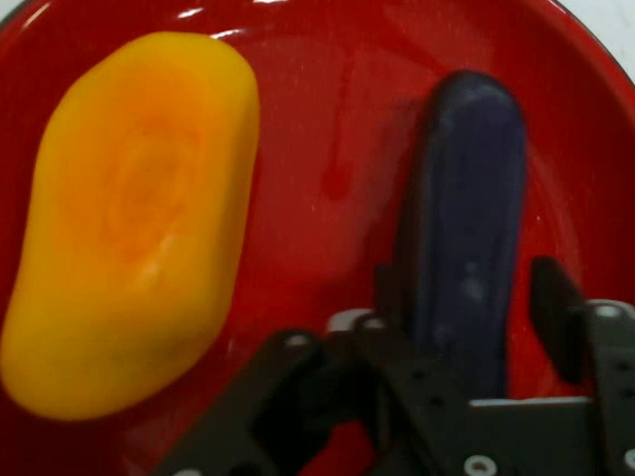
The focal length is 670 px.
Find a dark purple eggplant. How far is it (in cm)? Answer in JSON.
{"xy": [462, 239], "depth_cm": 19.0}
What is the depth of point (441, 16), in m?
0.27
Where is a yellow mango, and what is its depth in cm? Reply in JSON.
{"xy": [134, 219], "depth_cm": 18.5}
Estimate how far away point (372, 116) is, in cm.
26.5
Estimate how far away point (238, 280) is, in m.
0.24
